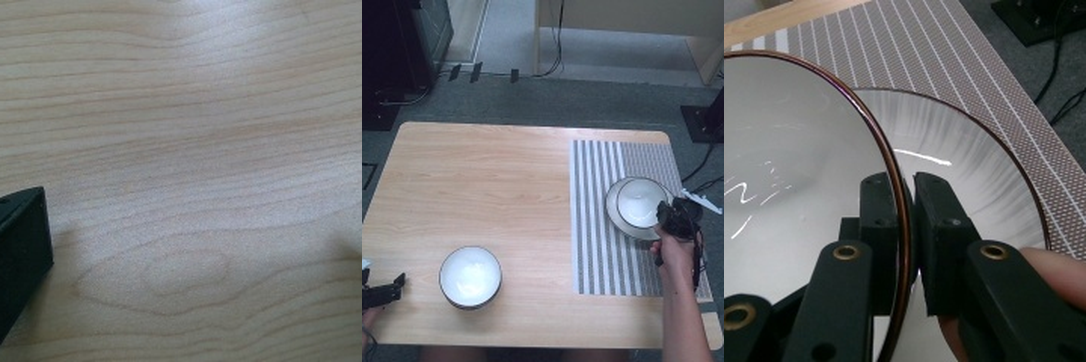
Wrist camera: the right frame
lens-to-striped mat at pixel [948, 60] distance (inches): 9.7
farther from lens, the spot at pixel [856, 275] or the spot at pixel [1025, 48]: spot at pixel [1025, 48]
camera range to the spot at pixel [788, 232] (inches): 6.2
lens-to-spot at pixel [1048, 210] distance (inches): 6.8
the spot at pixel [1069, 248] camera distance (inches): 6.3
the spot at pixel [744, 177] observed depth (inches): 6.2
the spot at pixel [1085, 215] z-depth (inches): 6.6
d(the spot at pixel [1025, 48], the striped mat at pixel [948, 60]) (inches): 45.2
